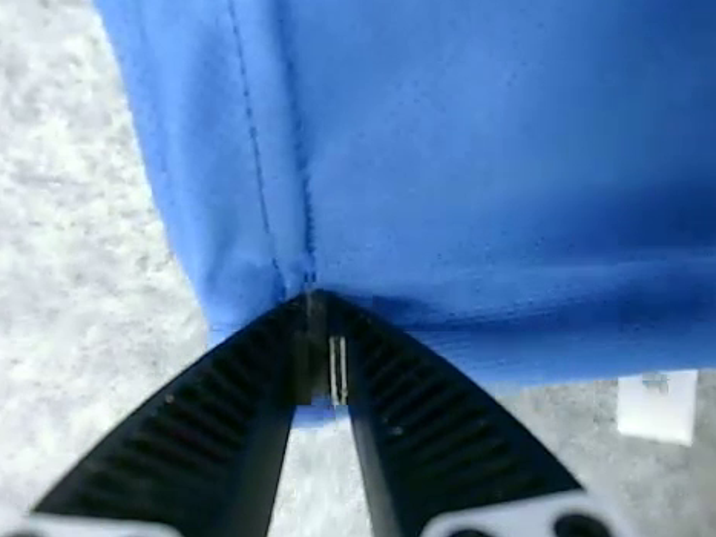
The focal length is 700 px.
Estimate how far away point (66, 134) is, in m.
0.109
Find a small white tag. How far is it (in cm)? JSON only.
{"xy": [653, 402], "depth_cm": 14.2}
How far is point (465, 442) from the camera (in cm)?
9.1
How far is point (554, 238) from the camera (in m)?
0.116
